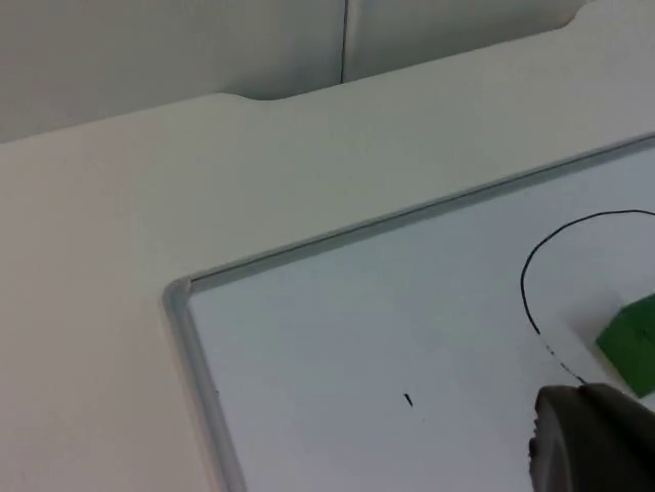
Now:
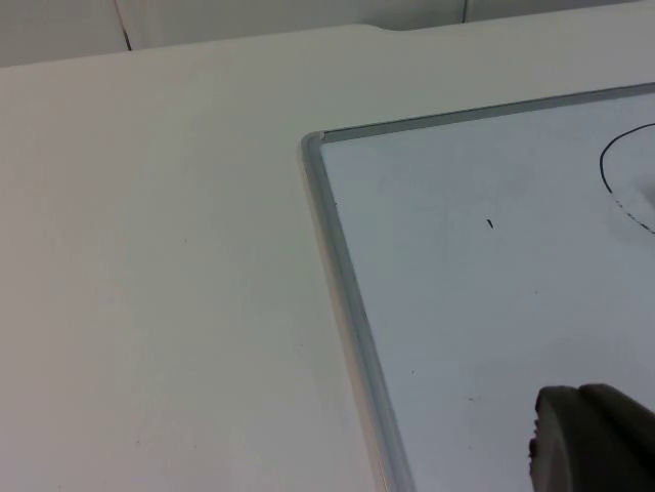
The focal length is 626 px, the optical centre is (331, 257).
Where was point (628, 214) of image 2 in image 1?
[561, 364]
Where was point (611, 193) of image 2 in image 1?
[539, 334]
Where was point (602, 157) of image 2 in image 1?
[522, 279]
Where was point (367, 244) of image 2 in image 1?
[262, 457]
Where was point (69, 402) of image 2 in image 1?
out of view
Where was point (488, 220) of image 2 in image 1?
[406, 396]
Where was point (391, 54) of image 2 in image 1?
[264, 140]
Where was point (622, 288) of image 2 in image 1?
hidden
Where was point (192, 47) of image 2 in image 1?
[5, 151]
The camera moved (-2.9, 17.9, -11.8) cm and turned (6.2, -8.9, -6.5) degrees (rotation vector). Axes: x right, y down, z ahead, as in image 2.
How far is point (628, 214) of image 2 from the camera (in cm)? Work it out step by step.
Same point in image 1: (561, 364)
Lens distortion: small
Without the rotation = (561, 364) rotated by (-6.2, 8.9, 6.5) degrees = (668, 480)
Shift in y = 480 - 214 = 266 px
Pixels from centre = 480 - 257 = 223 px
Depth = (focal length · move down - pixels from centre · move ahead) / shift = (626 · 17.9 - 223 · (-11.8)) / 266 = (11205.4 - (-2631.4)) / 266 = 13836.8 / 266 = 52.0 cm
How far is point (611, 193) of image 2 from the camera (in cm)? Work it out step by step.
Same point in image 1: (539, 334)
Lens distortion: small
Without the rotation = (539, 334) rotated by (-6.2, 8.9, 6.5) degrees = (645, 443)
Shift in y = 443 - 193 = 250 px
Pixels from centre = 443 - 257 = 186 px
Depth = (focal length · move down - pixels from centre · move ahead) / shift = (626 · 17.9 - 186 · (-11.8)) / 250 = (11205.4 - (-2194.8)) / 250 = 13400.2 / 250 = 53.6 cm
